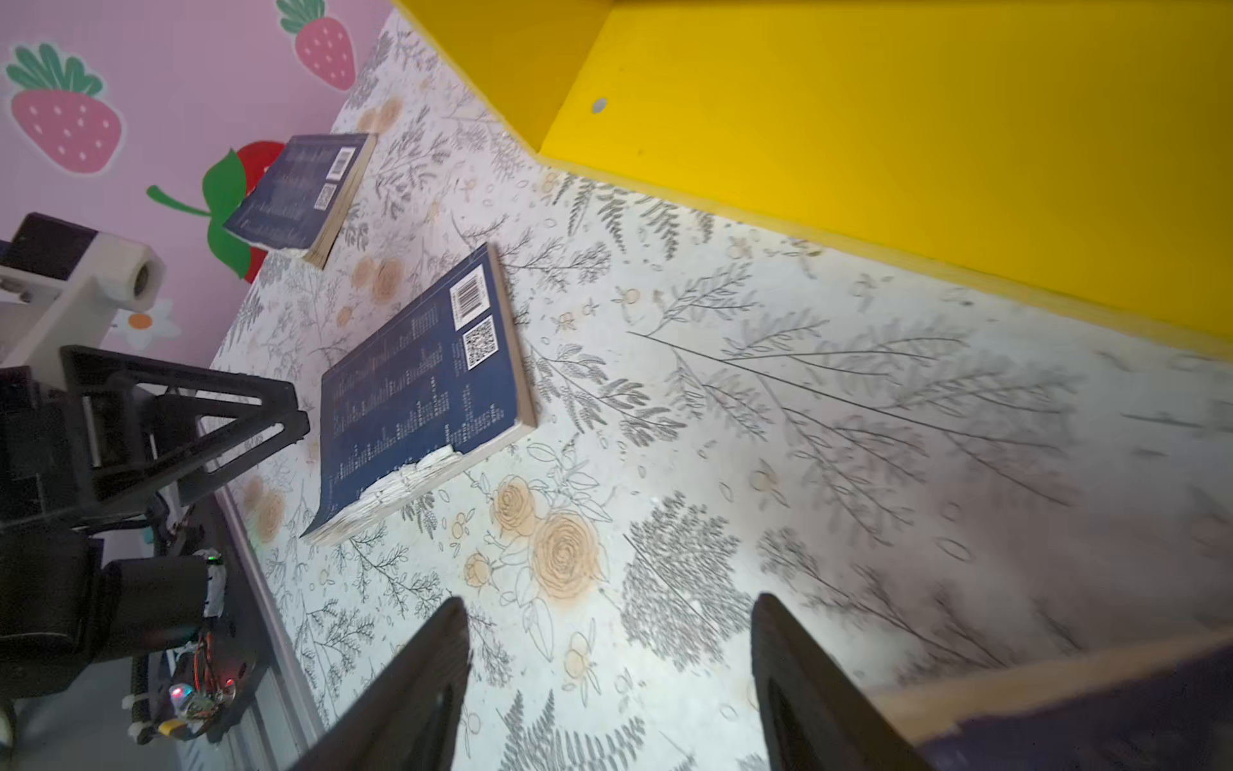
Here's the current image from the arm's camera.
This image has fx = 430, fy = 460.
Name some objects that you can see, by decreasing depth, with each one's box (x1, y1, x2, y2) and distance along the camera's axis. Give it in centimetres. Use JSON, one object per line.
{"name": "dark blue book", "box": [223, 134, 376, 267], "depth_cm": 43.8}
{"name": "dark blue book", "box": [303, 244, 535, 545], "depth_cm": 27.0}
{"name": "yellow box", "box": [395, 0, 1233, 356], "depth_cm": 14.1}

